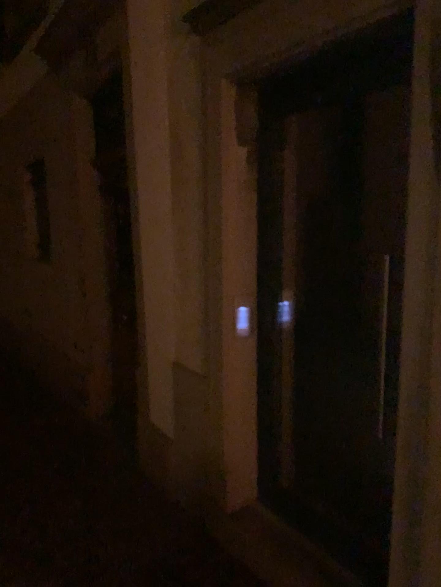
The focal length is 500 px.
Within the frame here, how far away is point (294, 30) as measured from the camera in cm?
167

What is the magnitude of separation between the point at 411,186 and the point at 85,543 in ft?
7.28

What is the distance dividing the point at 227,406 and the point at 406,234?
1237 millimetres

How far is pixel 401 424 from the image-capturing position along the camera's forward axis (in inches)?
55.8

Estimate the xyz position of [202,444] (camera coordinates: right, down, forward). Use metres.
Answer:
(-0.09, 0.79, 2.47)

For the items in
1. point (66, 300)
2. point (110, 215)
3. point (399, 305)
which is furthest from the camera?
point (66, 300)

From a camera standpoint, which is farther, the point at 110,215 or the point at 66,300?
the point at 66,300

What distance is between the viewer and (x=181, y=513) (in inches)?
102

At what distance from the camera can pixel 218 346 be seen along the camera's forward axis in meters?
2.24

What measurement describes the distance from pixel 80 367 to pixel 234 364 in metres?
2.45

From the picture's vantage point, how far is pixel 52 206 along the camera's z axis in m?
4.42

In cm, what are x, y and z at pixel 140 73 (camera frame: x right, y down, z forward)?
(-43, -115, 267)

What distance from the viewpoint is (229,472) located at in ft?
7.57

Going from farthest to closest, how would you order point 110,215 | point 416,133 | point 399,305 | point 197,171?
point 110,215 > point 197,171 > point 399,305 > point 416,133

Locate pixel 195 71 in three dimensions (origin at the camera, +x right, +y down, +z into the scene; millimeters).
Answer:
(-109, -974, 2230)

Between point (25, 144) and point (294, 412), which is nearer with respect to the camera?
point (294, 412)

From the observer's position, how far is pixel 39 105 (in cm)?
437

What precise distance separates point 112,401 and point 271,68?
2.95 meters

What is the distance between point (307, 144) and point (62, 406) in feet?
11.4

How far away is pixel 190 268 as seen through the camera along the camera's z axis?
2439mm

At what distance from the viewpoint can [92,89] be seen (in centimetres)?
353

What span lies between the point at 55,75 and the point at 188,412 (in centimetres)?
282

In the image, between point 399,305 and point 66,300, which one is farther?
point 66,300
